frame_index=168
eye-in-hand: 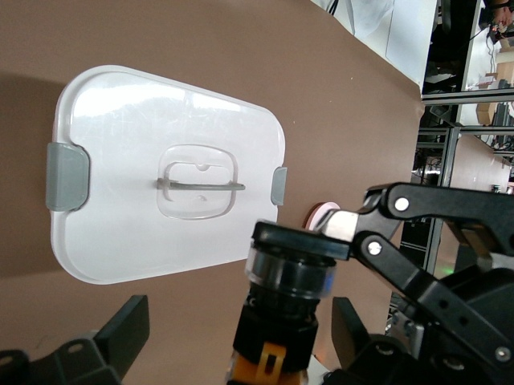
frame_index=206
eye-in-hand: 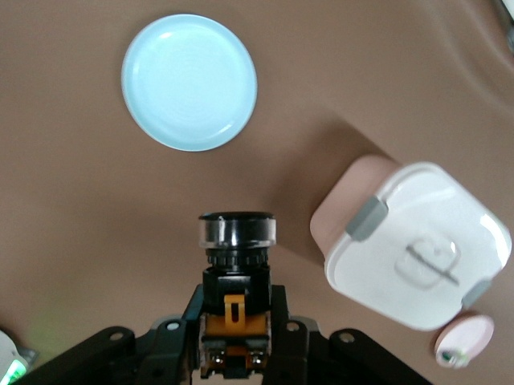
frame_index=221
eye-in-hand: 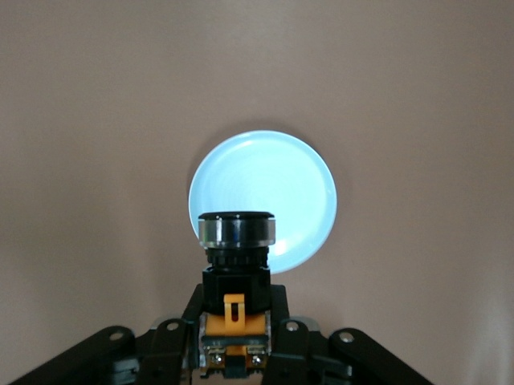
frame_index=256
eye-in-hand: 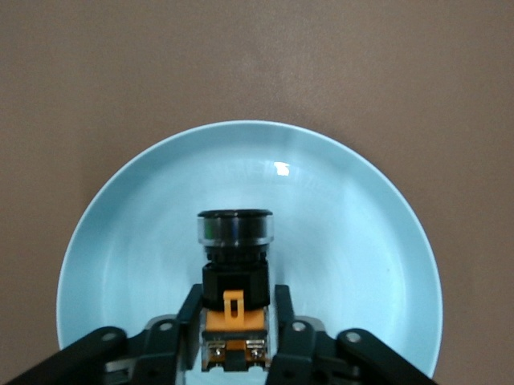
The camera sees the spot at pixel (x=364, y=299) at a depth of 16.3 centimetres.
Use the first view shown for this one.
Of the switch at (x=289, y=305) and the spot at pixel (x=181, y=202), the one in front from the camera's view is the switch at (x=289, y=305).
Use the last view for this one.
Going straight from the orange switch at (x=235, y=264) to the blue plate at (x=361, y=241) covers 7.1 centimetres.
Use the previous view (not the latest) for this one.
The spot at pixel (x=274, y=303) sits 13.9 centimetres from the camera.
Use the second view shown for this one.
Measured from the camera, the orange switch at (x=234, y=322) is 12.5 centimetres away.
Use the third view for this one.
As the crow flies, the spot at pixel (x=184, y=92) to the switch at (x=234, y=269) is 29.1 centimetres.
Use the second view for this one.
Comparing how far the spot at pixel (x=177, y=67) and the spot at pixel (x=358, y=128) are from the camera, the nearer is the spot at pixel (x=177, y=67).
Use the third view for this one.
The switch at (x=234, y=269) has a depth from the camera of 13.2 centimetres.
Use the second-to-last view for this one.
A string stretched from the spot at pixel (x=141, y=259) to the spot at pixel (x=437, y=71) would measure 44.6 centimetres.
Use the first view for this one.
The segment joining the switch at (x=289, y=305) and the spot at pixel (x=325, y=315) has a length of 90.4 centimetres.
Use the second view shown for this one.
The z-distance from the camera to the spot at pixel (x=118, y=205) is 49.9 centimetres.
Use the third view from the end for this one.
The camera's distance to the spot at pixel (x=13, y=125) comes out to 42.0 centimetres.
